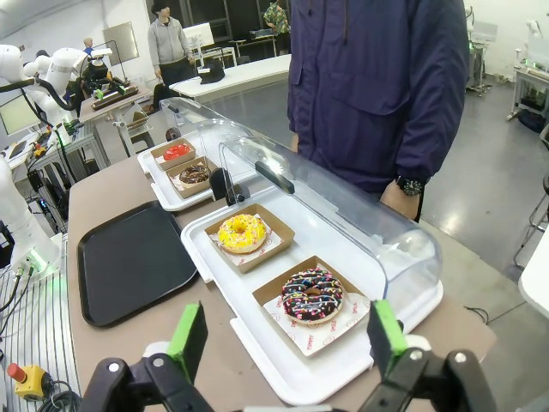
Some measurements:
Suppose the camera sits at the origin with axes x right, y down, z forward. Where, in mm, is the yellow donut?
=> -60, 40, 585
